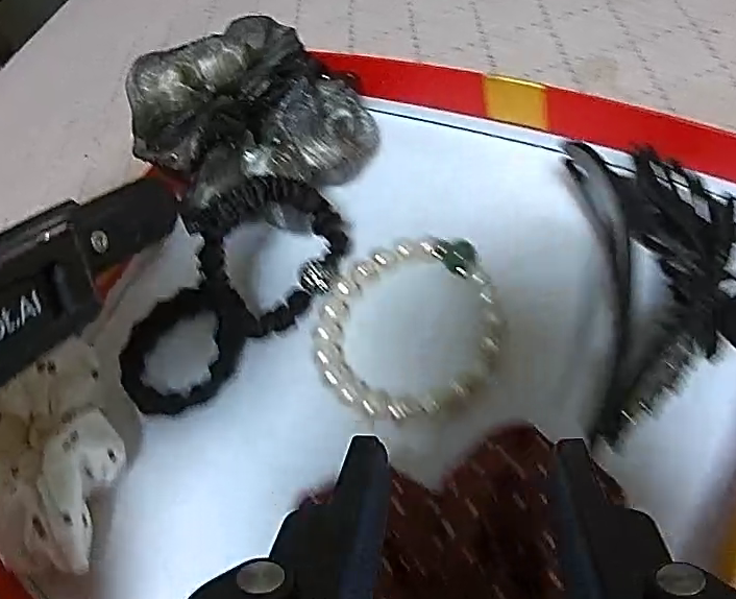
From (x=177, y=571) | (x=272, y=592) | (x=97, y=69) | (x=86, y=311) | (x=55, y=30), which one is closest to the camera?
(x=272, y=592)

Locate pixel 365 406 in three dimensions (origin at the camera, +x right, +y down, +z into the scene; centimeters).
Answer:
(-0.1, 3.5, 20.8)

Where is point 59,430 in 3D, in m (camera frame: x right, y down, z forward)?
(-0.114, 0.047, 0.212)

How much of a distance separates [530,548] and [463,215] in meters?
0.13

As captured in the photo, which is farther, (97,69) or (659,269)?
(97,69)

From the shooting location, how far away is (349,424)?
20.8 centimetres

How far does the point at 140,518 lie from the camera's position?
0.711 ft

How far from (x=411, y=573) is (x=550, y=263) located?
0.384ft

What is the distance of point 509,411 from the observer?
192 mm

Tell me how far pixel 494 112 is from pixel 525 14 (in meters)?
0.09

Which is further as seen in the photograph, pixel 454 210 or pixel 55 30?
pixel 55 30

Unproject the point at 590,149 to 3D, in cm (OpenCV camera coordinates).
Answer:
(7.0, -4.8, 19.2)

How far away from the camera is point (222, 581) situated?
7.8 cm

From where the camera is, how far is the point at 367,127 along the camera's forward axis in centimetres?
26.3

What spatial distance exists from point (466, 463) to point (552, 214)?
0.11m

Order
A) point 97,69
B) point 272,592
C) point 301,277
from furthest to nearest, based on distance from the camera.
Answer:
point 97,69 > point 301,277 > point 272,592

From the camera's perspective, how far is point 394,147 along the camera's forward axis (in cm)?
26.6

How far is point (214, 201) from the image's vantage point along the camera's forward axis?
24.4 centimetres

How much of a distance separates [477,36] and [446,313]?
0.16m

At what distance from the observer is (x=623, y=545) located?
0.270 ft

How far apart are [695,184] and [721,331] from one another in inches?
1.87

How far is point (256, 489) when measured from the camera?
8.12 inches

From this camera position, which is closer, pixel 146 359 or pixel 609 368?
pixel 609 368
